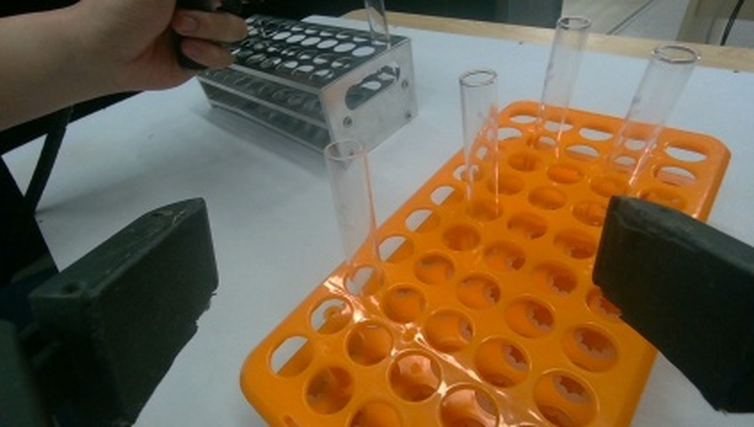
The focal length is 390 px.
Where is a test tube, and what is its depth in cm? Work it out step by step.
Position in the image: (571, 31)
Endpoints: (545, 78), (572, 85)
Size in pixels = sqrt((572 - 545)^2 + (85 - 78)^2) = 28 px
True size: about 1.4 cm
Distance from the camera = focal length * true size / size in pixels = 390 * 1.4 / 28 = 19.5 cm
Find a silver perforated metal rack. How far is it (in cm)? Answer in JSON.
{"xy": [317, 80], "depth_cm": 28.9}
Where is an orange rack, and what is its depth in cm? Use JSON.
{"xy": [477, 337], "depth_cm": 14.7}
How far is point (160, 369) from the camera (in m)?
0.068
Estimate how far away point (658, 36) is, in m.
1.907
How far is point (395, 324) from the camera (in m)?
0.157
